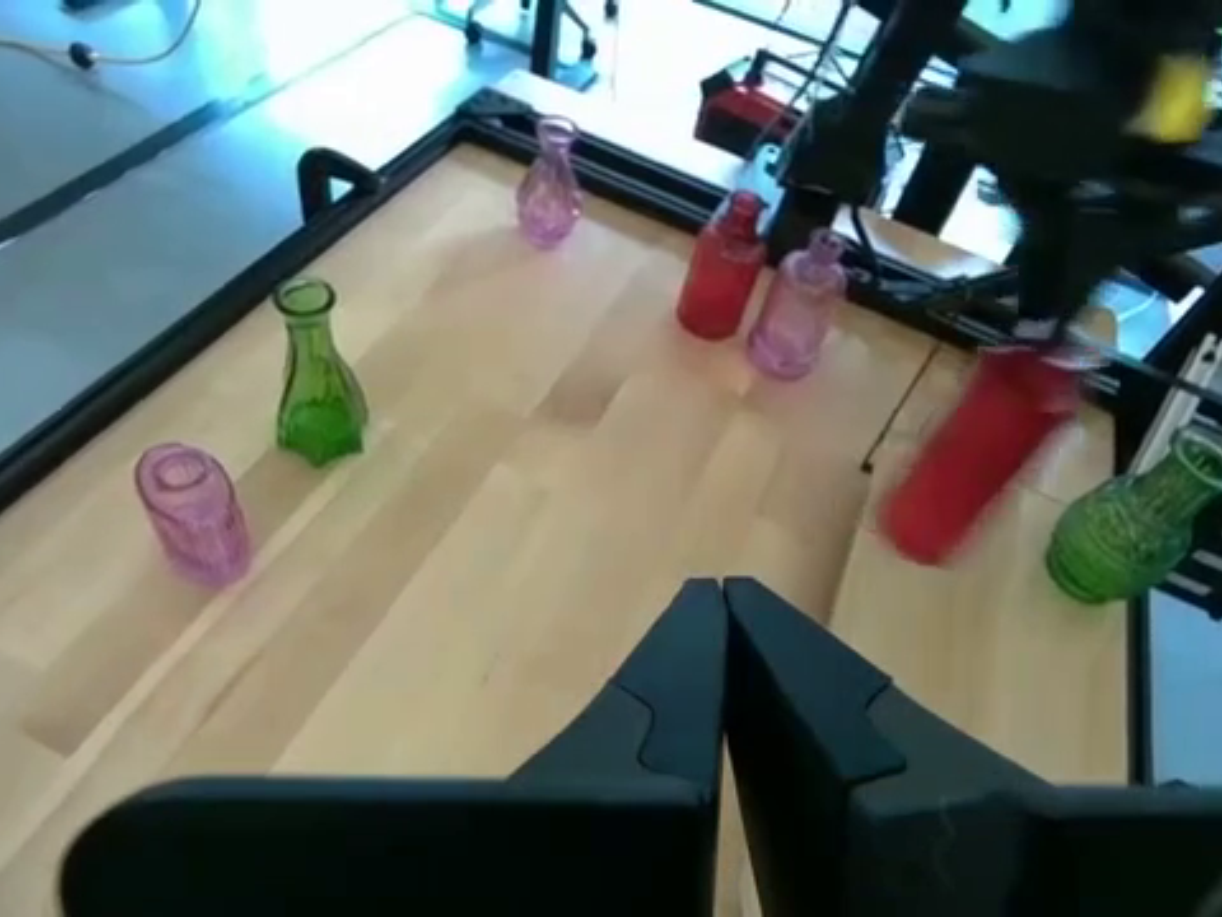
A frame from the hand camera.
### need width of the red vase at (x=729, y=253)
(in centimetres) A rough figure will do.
The estimated width of the red vase at (x=729, y=253) is 6 cm.

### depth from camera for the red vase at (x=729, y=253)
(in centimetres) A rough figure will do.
The red vase at (x=729, y=253) lies at roughly 69 cm from the camera.

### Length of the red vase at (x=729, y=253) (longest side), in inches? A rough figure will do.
The length of the red vase at (x=729, y=253) is about 5 in.

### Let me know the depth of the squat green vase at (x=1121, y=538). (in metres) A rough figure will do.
The squat green vase at (x=1121, y=538) sits 0.54 m from the camera.

